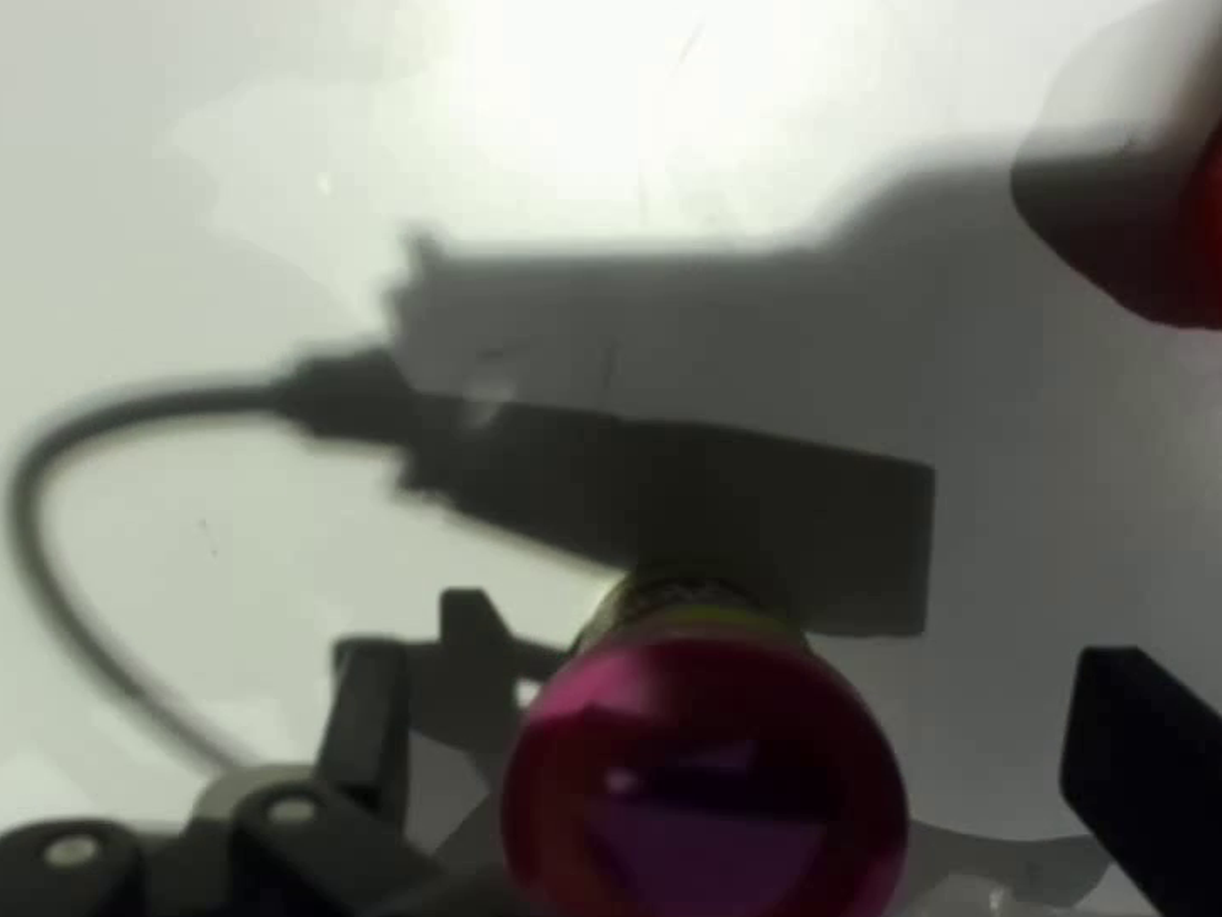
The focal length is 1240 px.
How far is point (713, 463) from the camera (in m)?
0.20
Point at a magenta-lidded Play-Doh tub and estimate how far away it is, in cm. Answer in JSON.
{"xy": [701, 777], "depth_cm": 15.4}
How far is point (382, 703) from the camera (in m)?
0.14
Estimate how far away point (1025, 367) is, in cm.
18.8
